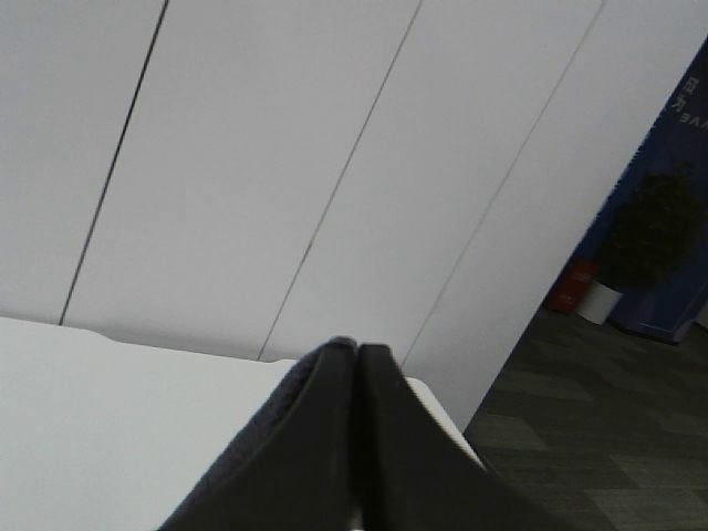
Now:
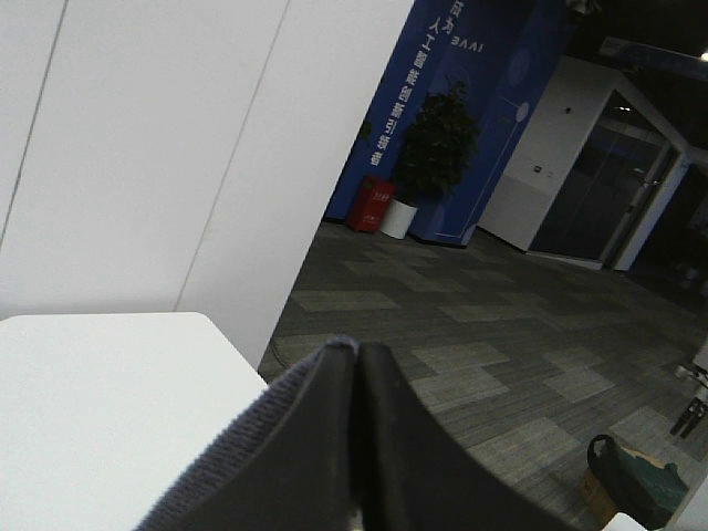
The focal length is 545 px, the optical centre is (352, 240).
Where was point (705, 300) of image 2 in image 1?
out of view
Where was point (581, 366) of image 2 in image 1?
out of view
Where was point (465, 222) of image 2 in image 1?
[679, 316]
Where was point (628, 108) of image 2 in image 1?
out of view
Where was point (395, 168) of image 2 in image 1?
[601, 248]
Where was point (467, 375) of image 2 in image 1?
[675, 496]
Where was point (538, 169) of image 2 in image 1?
out of view
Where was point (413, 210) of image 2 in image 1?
[617, 295]
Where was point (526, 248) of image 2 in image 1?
out of view
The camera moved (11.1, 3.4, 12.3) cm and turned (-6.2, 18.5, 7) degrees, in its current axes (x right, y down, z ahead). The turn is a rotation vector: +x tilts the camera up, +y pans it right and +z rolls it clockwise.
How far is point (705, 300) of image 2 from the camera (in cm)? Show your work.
Same point in image 1: out of view, so can't triangulate
Estimated depth ~ 737.7 cm
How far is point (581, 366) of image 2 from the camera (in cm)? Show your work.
Same point in image 1: out of view, so can't triangulate
Estimated depth ~ 417.9 cm
